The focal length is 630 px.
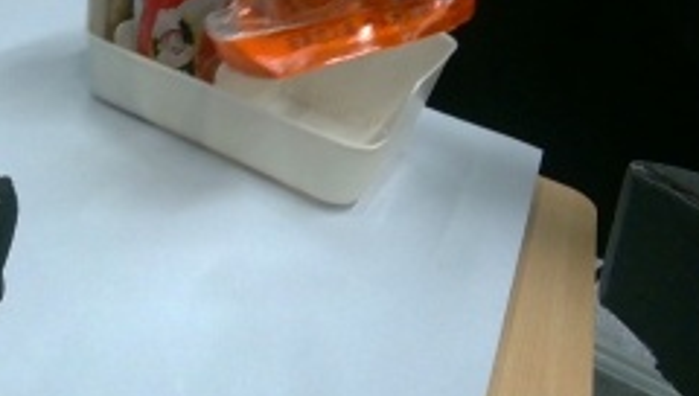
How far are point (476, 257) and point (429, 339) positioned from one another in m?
0.088

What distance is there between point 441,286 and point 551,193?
0.207 meters

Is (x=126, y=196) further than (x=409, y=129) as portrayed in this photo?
No

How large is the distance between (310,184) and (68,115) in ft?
0.564

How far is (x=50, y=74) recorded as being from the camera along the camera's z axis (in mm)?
443

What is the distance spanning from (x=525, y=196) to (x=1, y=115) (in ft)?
1.225

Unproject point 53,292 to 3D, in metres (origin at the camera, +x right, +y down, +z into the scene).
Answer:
(-0.138, 0.045, 0.280)

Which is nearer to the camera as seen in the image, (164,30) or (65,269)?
(65,269)

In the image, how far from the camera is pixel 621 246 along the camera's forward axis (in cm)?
9.2

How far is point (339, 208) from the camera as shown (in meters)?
0.408

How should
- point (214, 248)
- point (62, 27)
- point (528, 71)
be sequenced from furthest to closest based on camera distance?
point (528, 71), point (62, 27), point (214, 248)

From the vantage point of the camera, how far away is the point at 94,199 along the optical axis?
34.2 centimetres

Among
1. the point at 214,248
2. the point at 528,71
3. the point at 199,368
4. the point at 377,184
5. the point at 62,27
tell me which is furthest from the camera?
the point at 528,71

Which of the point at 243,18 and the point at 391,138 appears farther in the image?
the point at 391,138

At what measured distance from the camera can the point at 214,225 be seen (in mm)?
356

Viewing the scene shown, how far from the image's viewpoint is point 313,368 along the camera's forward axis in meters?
0.295

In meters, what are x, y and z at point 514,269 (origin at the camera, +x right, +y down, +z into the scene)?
(0.097, 0.043, 0.409)

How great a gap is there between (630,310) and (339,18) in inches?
10.75

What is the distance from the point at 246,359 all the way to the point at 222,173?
15.0cm

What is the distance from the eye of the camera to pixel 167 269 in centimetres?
31.7

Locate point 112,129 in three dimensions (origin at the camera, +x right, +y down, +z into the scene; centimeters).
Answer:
(-16.0, -4.6, 40.6)

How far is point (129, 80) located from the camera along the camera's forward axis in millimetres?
403

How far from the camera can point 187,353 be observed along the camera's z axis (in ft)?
0.911
